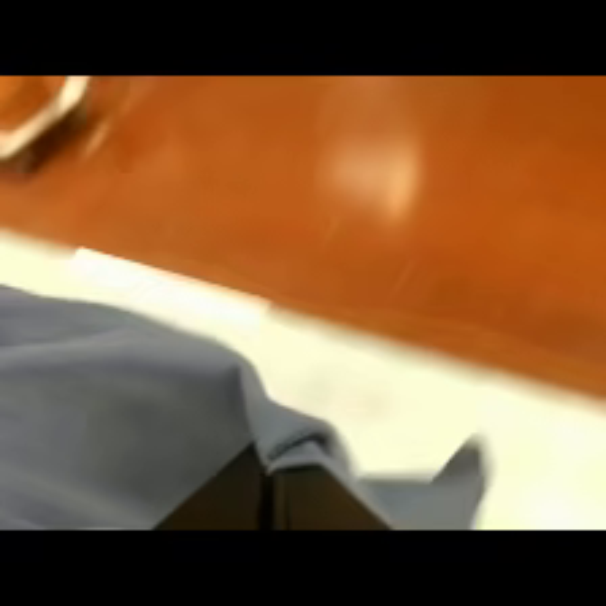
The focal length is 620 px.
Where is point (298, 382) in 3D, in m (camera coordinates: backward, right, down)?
(-0.727, 0.042, 0.054)

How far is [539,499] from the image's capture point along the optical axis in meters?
0.614

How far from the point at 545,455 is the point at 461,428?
0.085 metres

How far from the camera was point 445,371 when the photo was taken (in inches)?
28.21

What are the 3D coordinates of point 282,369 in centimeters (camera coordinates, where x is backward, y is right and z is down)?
(-74.2, 2.3, 3.9)

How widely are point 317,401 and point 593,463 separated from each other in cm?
28.8

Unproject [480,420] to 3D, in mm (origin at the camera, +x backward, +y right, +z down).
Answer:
(-667, 233, 90)

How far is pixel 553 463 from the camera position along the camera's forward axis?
629 mm

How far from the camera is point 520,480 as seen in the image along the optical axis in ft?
2.055

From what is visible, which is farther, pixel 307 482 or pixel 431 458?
pixel 431 458

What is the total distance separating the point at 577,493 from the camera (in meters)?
0.612

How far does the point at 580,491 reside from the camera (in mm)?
613

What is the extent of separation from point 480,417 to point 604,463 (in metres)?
0.124

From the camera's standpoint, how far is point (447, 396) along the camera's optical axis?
69.4cm

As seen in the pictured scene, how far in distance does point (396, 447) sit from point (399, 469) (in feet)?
0.077

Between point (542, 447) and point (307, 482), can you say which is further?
point (542, 447)

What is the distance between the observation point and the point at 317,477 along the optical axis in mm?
162

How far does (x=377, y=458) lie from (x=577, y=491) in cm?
19.5

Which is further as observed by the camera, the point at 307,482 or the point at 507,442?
the point at 507,442

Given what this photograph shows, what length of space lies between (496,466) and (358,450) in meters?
0.142

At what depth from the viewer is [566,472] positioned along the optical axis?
62.3 cm
